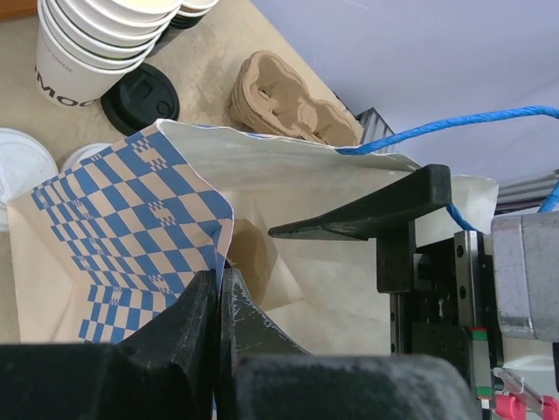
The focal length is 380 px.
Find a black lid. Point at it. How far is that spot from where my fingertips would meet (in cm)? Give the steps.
Where the fingertips would meet: pixel (220, 277), depth ≈ 14.8 cm
Black lid: pixel (140, 101), depth ≈ 40.6 cm
Ahead = object depth - fingertip depth = 40.6 - 14.8 = 25.8 cm
Right of the fingertips ≈ -10.0 cm
Down from the fingertips ≈ -14.7 cm
Total distance = √(ahead² + right² + down²) = √(25.8² + (-10.0)² + (-14.7)²) = 31.3 cm
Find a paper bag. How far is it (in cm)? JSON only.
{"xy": [124, 225], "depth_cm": 18.0}
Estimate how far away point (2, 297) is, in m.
0.323
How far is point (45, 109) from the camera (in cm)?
37.0
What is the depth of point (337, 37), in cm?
62.3
